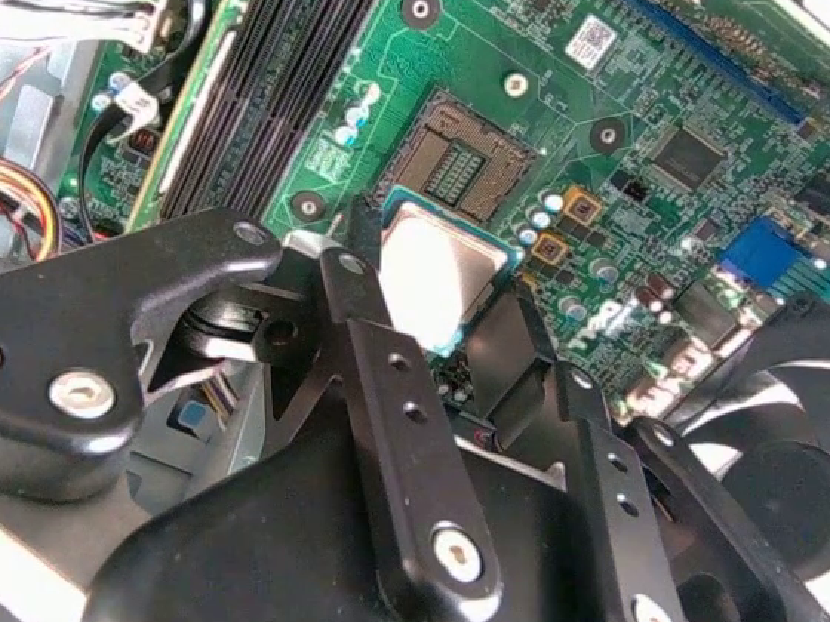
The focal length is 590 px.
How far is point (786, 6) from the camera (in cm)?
11.6
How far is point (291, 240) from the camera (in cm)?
12.5
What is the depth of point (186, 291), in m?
0.088
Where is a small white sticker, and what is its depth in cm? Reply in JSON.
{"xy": [587, 42], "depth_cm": 18.5}
